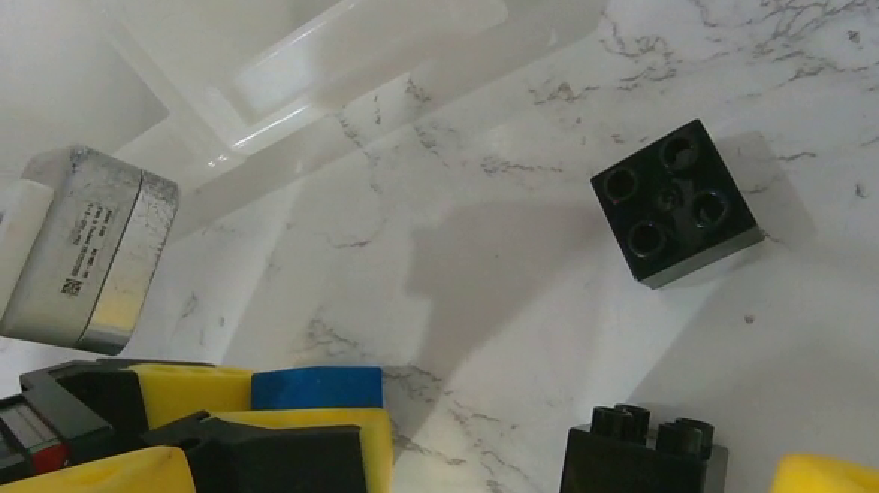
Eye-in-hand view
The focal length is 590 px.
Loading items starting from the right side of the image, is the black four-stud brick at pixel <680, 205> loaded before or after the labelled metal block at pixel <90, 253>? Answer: before
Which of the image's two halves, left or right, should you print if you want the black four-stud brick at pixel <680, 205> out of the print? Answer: left
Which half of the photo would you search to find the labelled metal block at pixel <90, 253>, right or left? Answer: left
